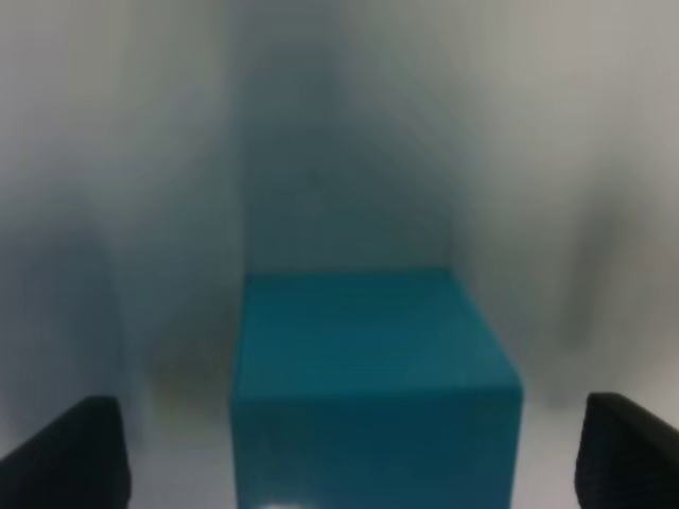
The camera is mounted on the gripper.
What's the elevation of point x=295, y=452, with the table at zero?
35 mm
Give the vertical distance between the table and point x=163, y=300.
0 mm
